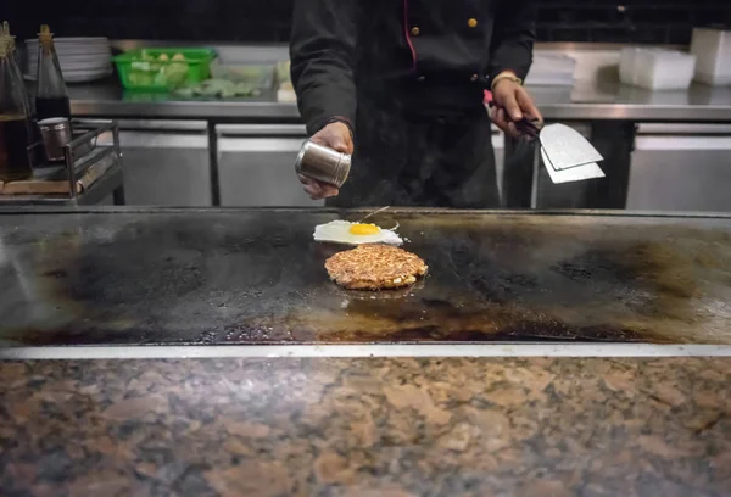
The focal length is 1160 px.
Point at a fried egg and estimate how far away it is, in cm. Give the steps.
Pixel: (355, 234)
Endpoints: (314, 230), (400, 236)
Apparent span = √((400 − 314)² + (236 − 230)²) = 86 px
Real span ≈ 15.1 cm
Distance from the camera = focal length × real span ÷ apparent span = 1160 × 15.1 ÷ 86 = 203.7 cm
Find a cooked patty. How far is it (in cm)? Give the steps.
Pixel: (375, 268)
Endpoints: (325, 268), (425, 267)
Apparent span = √((425 − 325)² + (268 − 267)²) = 100 px
Real span ≈ 16.0 cm
Distance from the camera = focal length × real span ÷ apparent span = 1160 × 16.0 ÷ 100 = 185.6 cm
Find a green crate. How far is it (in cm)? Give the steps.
Pixel: (163, 70)
Endpoints: (117, 71), (210, 65)
Apparent span = √((210 − 117)² + (71 − 65)²) = 93 px
Real span ≈ 26.8 cm
Distance from the camera = focal length × real span ÷ apparent span = 1160 × 26.8 ÷ 93 = 334.3 cm
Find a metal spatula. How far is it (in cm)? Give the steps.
Pixel: (563, 151)
Endpoints: (490, 102), (602, 177)
Apparent span = √((602 − 490)² + (177 − 102)²) = 135 px
Real span ≈ 25.0 cm
Distance from the camera = focal length × real span ÷ apparent span = 1160 × 25.0 ÷ 135 = 214.8 cm
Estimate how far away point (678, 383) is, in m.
1.544
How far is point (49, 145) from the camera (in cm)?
249.2
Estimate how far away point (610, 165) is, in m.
3.310
